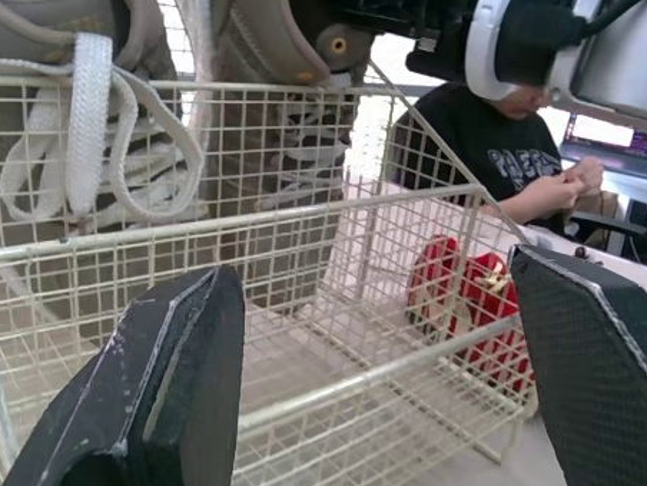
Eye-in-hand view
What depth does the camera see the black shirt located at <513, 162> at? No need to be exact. ~1.07m
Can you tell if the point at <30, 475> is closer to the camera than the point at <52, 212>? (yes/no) Yes
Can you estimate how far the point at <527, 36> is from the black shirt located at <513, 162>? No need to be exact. ~0.87m
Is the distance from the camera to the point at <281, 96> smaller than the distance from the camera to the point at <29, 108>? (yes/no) No
